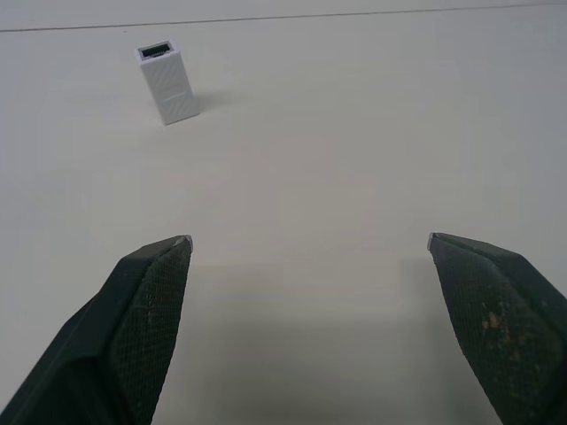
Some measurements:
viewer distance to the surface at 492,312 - 0.070 metres.
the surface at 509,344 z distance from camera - 0.065 metres.
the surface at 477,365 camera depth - 0.075 metres.
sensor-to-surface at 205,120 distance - 0.186 metres.
